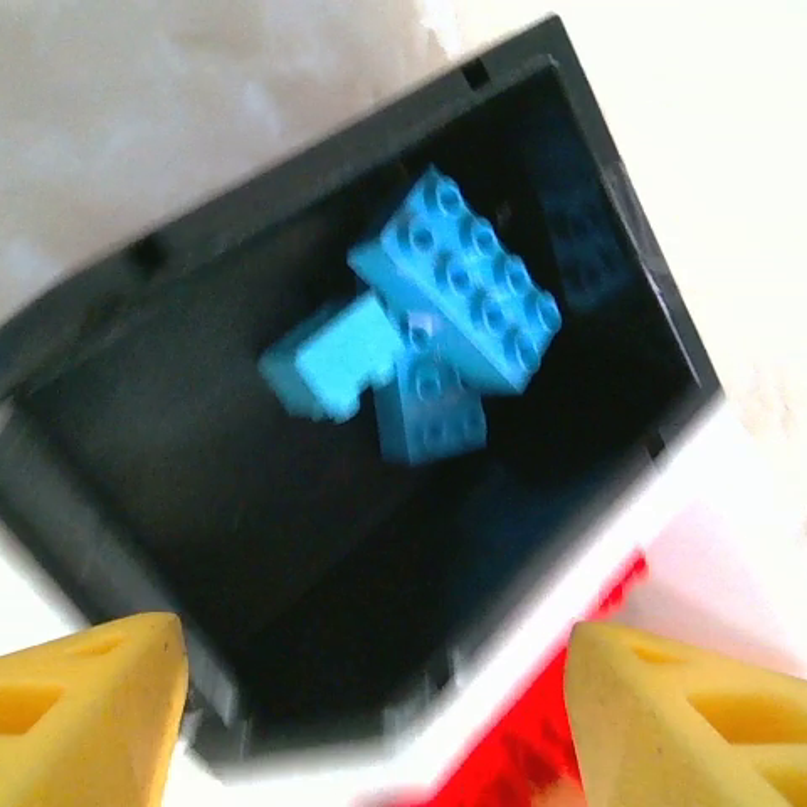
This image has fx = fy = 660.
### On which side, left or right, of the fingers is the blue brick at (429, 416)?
Right.

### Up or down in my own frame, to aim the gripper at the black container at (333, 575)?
Down.

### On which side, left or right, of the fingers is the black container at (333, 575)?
Left.

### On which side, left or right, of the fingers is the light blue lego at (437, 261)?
Right.

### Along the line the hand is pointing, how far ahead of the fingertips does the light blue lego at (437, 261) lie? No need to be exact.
12 cm.

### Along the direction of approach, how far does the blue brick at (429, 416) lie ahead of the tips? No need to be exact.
12 cm.

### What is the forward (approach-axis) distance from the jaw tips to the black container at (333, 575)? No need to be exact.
10 cm.

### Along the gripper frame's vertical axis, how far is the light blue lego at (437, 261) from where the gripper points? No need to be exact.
Up by 3 cm.

